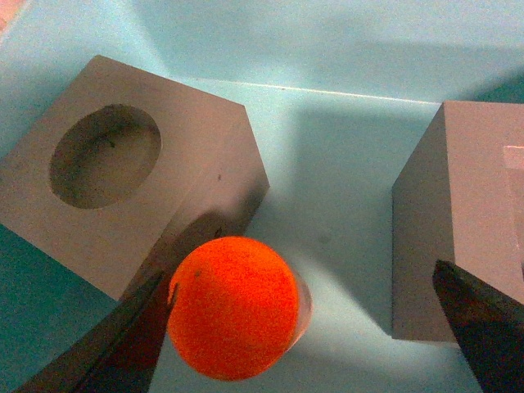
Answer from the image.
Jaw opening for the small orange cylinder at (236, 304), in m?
roughly 0.047 m
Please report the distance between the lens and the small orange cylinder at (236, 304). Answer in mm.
roughly 111 mm
